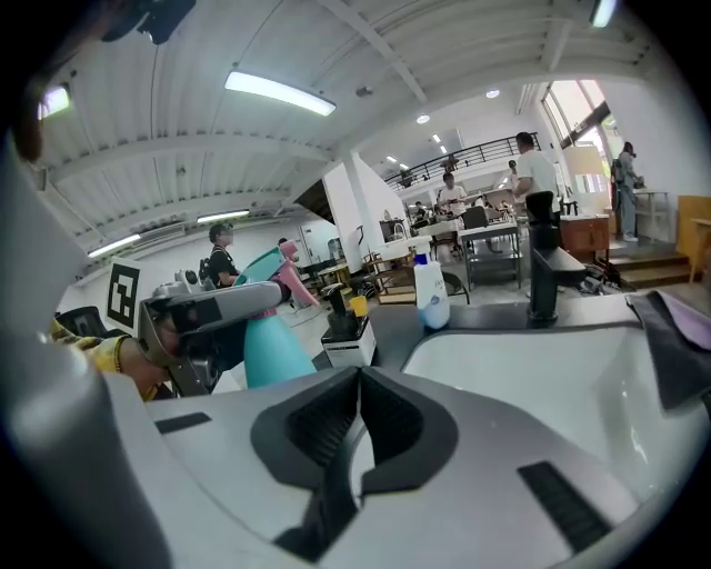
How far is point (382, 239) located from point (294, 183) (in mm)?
2412

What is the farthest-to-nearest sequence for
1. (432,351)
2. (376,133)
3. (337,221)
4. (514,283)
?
(337,221) > (376,133) > (514,283) > (432,351)

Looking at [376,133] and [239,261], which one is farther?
[239,261]

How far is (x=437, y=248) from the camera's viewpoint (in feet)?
9.965

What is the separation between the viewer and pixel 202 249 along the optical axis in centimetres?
328.2

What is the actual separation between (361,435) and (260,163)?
11.584 ft

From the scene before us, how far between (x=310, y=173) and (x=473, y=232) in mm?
3122

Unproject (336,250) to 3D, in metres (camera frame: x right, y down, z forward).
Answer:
(-0.613, -0.914, 4.579)

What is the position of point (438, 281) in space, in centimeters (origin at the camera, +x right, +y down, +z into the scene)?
(14.1, -0.3, 27.9)

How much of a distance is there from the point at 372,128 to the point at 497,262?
267.0 centimetres

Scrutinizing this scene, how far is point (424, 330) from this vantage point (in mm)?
313

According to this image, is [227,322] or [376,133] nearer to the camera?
[227,322]

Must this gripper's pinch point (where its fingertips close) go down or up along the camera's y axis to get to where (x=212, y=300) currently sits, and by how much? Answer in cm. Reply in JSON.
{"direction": "up", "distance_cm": 3.9}

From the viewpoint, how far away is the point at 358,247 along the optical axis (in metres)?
3.736

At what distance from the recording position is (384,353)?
28.1cm

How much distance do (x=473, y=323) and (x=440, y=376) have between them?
0.456 ft

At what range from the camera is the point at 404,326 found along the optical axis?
35.3 centimetres

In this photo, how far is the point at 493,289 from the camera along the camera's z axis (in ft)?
5.649

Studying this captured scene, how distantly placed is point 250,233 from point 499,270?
5.394 meters

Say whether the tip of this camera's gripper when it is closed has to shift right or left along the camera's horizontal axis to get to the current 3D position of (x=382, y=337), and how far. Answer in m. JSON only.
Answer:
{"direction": "right", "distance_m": 0.058}

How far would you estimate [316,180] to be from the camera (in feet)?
10.481

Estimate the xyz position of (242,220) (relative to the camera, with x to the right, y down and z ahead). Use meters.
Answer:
(-3.111, -1.698, 3.849)

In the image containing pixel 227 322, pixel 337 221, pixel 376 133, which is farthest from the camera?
pixel 337 221

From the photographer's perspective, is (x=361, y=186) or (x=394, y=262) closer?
(x=361, y=186)

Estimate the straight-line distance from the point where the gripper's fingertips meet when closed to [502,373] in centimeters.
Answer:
21.0

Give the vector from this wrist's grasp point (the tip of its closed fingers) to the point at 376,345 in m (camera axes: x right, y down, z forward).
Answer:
(0.042, 0.068, 0.210)

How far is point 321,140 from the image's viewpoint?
225.9cm
